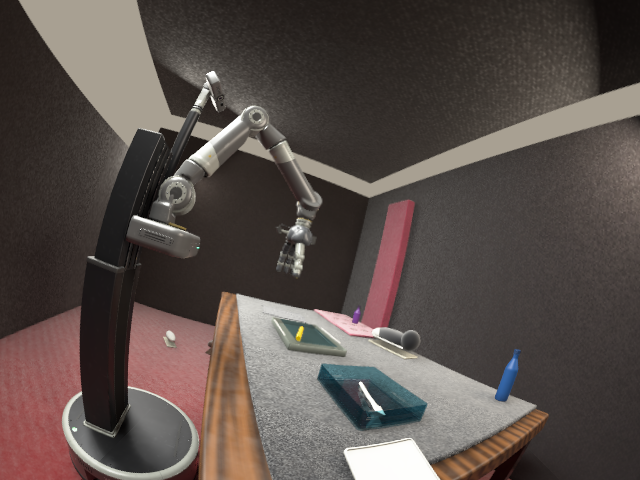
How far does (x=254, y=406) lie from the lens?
1.627 ft

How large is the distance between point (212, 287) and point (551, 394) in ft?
11.683

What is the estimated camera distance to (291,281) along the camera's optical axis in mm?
3397

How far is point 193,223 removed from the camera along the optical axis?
2.969 m

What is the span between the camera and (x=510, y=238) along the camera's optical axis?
4.880ft

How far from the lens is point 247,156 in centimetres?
323.7

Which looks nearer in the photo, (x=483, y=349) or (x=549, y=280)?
(x=549, y=280)

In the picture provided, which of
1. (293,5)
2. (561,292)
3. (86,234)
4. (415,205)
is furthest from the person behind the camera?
(415,205)

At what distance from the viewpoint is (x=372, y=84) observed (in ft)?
6.189

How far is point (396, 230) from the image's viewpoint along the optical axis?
2.733m

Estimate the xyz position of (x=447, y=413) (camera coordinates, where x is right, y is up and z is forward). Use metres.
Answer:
(0.406, -0.553, 0.591)

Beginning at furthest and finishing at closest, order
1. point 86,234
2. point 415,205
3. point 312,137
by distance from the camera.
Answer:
point 312,137, point 415,205, point 86,234

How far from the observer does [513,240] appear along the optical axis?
4.783 feet

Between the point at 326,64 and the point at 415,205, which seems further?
the point at 415,205

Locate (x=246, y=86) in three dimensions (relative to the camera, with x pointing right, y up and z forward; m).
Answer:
(-0.790, 1.651, 2.264)

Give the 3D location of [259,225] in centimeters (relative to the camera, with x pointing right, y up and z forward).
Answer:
(-80.8, 19.4, 327.3)

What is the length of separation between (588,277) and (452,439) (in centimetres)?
132.9

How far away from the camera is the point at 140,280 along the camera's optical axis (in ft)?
8.795

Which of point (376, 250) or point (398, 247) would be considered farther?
point (376, 250)

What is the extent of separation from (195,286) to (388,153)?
304.2 centimetres

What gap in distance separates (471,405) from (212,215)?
10.620 ft

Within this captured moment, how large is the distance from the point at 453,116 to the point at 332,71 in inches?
46.92

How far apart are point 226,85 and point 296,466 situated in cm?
305.1
